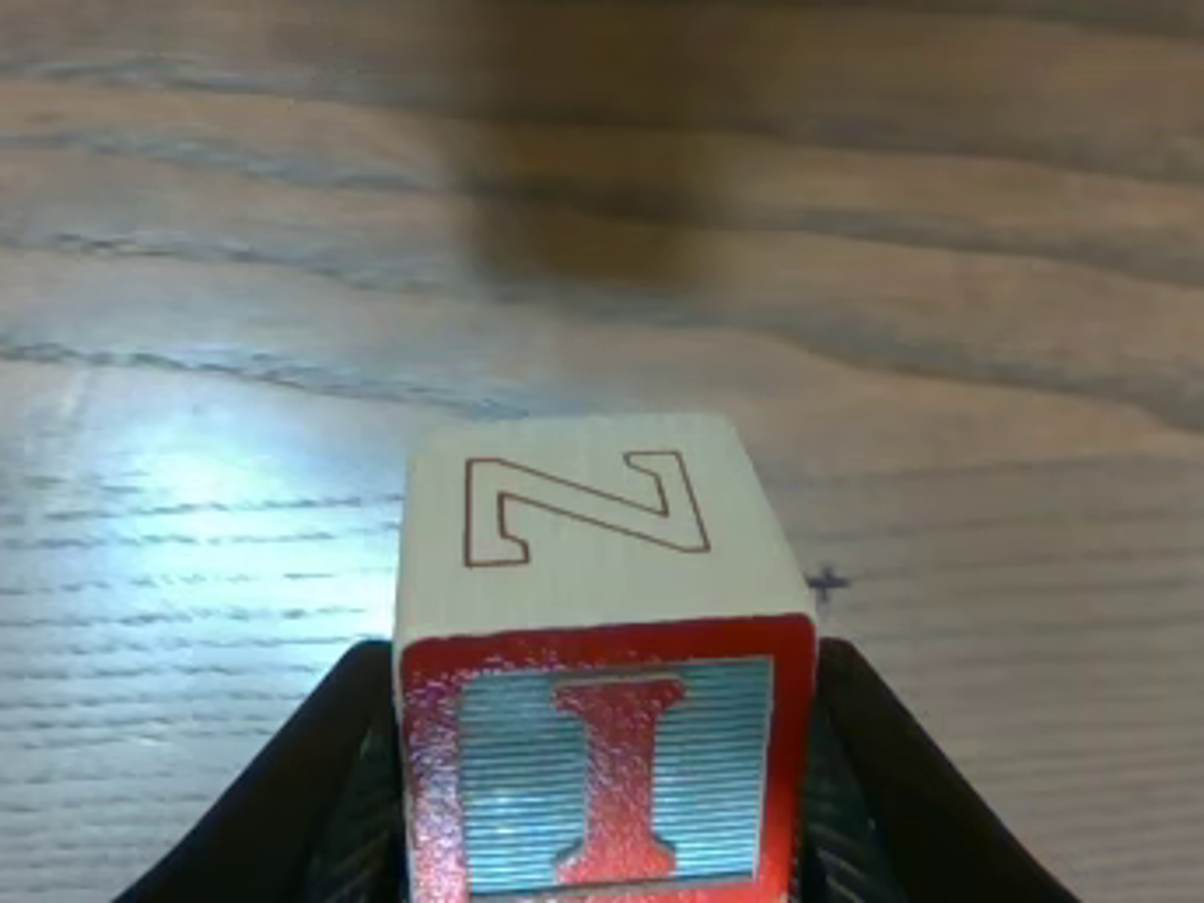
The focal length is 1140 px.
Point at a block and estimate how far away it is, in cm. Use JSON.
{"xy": [603, 638], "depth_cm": 7.8}
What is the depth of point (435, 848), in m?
0.08
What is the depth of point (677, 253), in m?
0.14
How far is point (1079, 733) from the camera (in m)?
0.17
